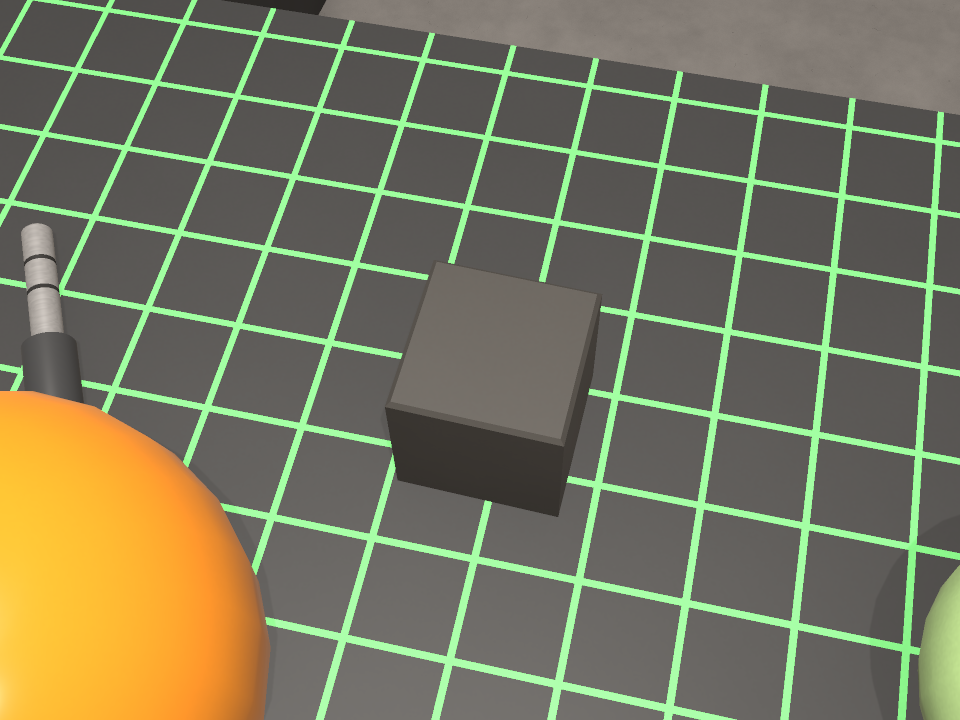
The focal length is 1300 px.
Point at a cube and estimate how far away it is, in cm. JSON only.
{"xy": [493, 386], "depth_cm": 22.4}
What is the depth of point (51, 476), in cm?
17.2
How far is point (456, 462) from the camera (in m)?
0.235
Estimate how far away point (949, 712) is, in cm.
19.2
